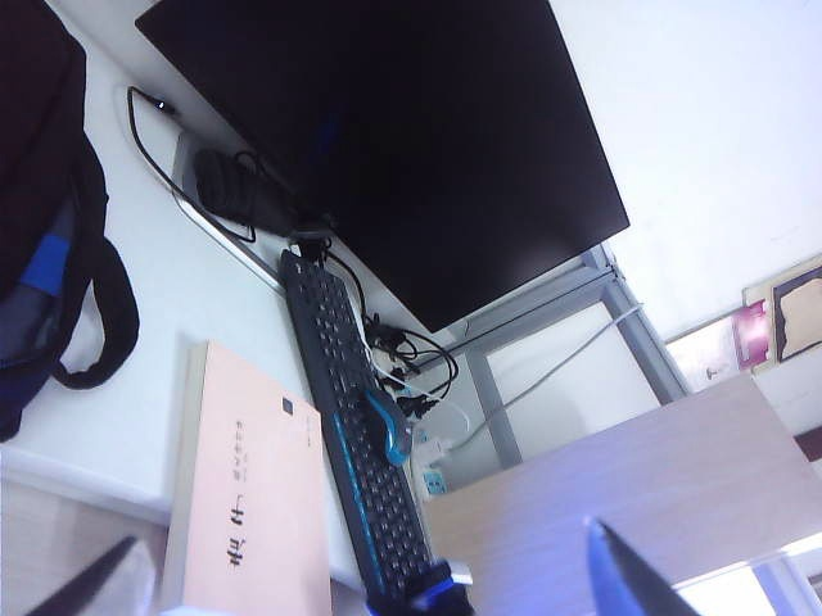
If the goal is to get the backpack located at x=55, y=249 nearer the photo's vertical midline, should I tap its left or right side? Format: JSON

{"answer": "left"}

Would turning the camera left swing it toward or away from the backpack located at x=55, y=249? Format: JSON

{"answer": "toward"}

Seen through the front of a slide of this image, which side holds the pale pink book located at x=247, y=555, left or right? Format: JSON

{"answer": "left"}

